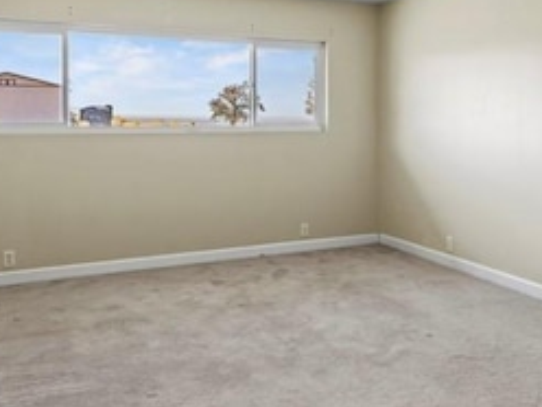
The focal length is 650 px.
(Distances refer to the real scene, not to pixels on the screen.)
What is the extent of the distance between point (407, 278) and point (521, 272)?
2.79 feet

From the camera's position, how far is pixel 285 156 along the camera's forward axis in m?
5.72

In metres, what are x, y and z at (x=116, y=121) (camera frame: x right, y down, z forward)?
(-1.19, -0.67, 5.27)

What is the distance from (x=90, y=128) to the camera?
515cm

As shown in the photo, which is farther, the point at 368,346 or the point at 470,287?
the point at 470,287

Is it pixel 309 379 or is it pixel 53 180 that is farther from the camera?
pixel 53 180

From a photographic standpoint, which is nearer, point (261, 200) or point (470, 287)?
point (470, 287)

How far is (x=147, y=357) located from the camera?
3550mm

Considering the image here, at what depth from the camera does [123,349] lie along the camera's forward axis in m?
3.68

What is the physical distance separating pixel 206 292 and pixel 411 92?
2413 millimetres

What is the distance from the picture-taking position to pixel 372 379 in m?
3.14

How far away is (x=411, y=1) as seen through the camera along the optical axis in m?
5.36

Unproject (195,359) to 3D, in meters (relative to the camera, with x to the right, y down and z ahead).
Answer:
(-0.36, 0.77, 3.49)

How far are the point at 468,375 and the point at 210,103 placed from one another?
3272 mm

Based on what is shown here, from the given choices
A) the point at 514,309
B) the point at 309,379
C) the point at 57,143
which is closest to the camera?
the point at 309,379

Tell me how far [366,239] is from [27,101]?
3118mm

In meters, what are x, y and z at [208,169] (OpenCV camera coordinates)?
(-0.49, -0.30, 5.50)

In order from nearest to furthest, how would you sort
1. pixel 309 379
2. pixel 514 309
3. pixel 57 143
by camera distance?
1. pixel 309 379
2. pixel 514 309
3. pixel 57 143

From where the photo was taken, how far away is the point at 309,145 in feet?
19.0

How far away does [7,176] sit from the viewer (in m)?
4.96

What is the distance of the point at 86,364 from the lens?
3495mm

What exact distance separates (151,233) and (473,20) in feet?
9.97

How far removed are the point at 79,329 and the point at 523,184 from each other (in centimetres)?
297
